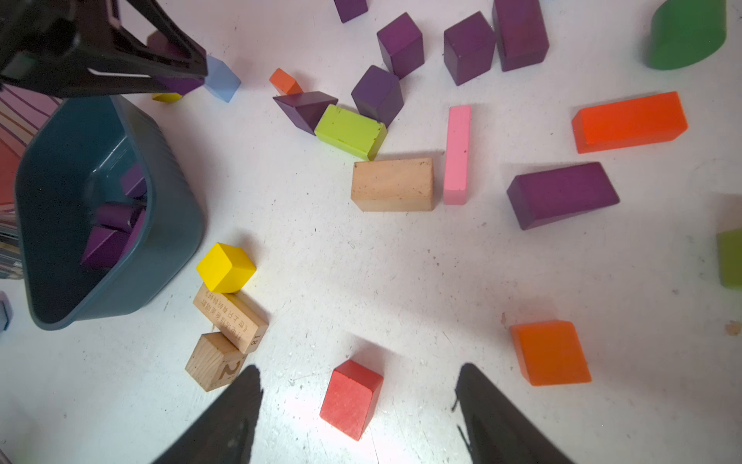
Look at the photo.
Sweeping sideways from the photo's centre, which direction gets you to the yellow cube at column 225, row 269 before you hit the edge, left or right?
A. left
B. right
A
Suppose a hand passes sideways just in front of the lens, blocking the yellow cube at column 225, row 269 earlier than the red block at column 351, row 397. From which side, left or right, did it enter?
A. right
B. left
B
